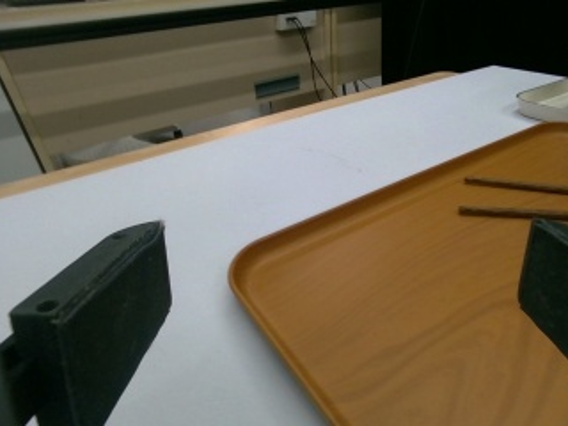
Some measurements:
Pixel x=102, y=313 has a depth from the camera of 0.07 meters.
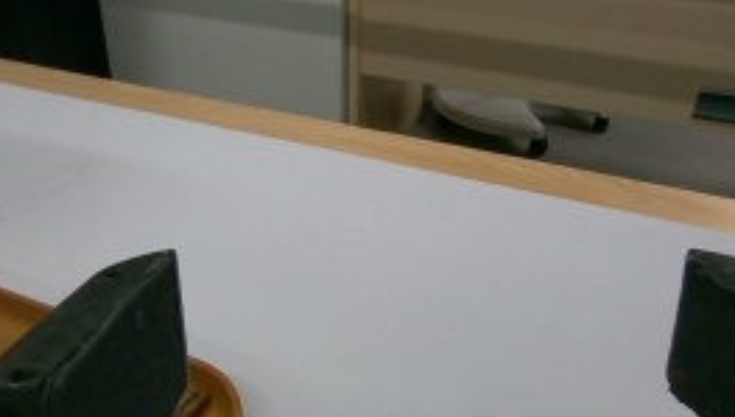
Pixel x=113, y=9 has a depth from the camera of 1.69 meters.
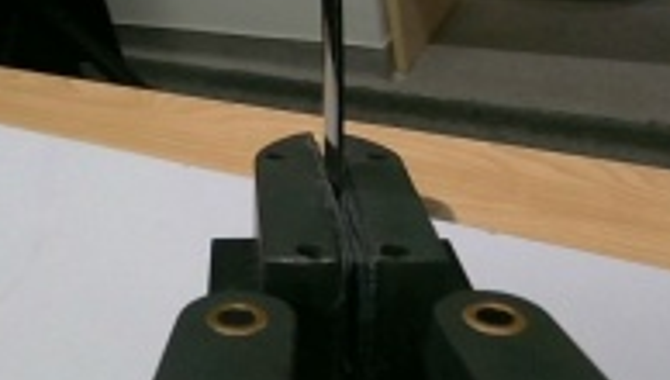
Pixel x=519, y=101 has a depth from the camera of 1.50 meters.
